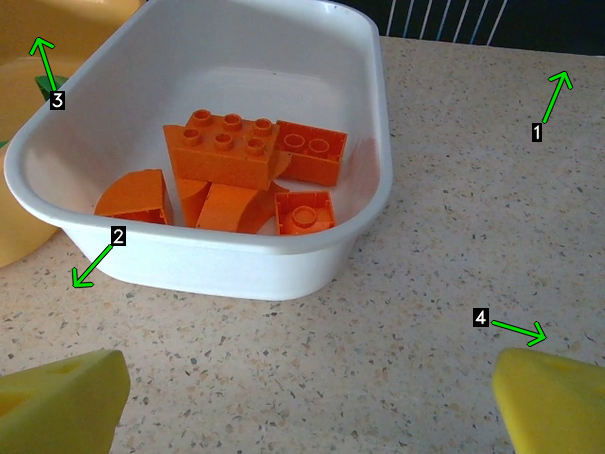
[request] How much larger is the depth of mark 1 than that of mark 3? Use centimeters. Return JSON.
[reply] {"estimate_cm": 6.2}
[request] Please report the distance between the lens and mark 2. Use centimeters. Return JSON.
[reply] {"estimate_cm": 19.0}
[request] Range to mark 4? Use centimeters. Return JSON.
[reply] {"estimate_cm": 18.5}
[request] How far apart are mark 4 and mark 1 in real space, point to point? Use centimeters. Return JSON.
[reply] {"estimate_cm": 31.0}
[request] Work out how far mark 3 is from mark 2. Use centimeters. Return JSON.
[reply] {"estimate_cm": 24.0}
